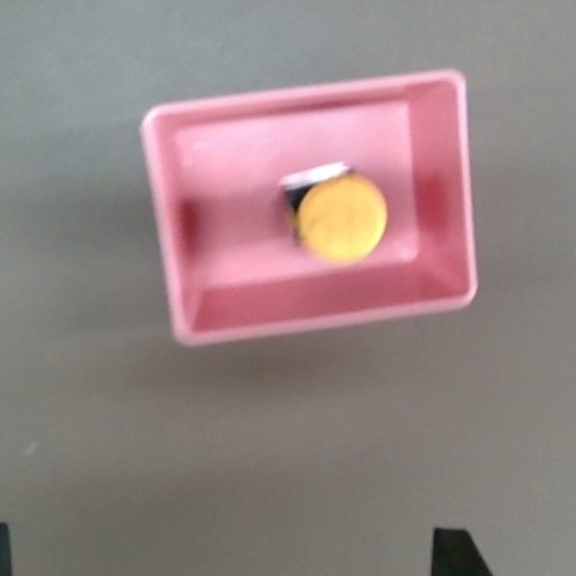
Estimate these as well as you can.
true width of the yellow button near x=341, y=210 - 4.0 centimeters
estimated depth of the yellow button near x=341, y=210 - 31.6 centimeters
the pink bin near x=243, y=282 depth (from camera) - 40.1 centimeters
